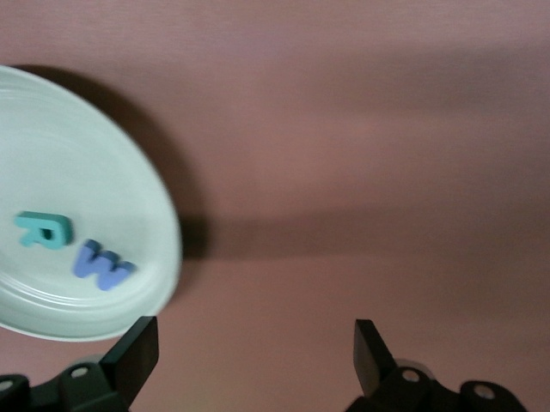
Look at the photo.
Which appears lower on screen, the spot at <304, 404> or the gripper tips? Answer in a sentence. In the picture, the spot at <304, 404> appears lower than the gripper tips.
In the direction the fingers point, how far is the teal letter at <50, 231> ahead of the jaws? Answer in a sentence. Measured along the approach axis, the fingertips are short of the teal letter at <50, 231> by 2.9 inches.
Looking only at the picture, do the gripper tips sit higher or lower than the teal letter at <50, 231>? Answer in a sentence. The gripper tips are lower in the picture.
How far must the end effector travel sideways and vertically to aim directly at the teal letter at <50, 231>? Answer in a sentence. In the plane perpendicular to the gripper's axis, the tool must move to align with the teal letter at <50, 231> by 6.0 inches left and 1.6 inches up.
